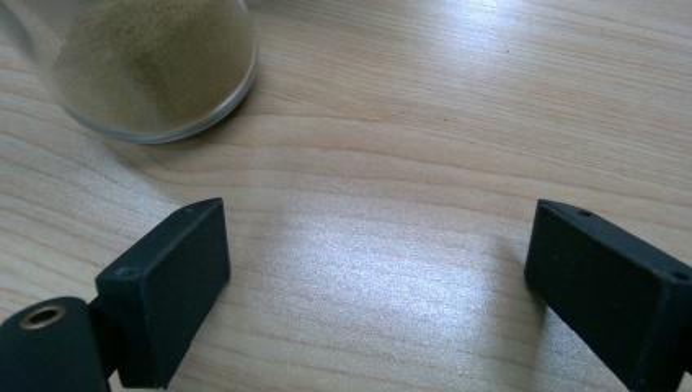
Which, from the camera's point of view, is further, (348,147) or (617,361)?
(348,147)

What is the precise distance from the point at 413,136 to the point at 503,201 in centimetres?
3.7

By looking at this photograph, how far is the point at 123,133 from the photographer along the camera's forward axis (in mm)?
109

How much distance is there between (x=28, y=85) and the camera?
0.135 meters

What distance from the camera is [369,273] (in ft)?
0.335

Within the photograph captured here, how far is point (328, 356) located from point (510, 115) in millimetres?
103

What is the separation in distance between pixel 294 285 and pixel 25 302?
2.94 inches

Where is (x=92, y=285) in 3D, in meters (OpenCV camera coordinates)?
(-0.072, 0.025, 0.100)

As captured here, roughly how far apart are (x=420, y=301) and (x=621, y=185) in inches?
3.11

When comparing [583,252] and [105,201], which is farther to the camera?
[105,201]

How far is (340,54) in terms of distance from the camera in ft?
0.468

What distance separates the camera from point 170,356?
61 millimetres

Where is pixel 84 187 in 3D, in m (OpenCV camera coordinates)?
(-0.085, -0.003, 0.115)

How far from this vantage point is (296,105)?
0.130 meters

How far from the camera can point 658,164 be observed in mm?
119

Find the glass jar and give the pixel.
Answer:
(154,67)

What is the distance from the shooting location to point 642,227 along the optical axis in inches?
4.28

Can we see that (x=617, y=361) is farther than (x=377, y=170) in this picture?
No
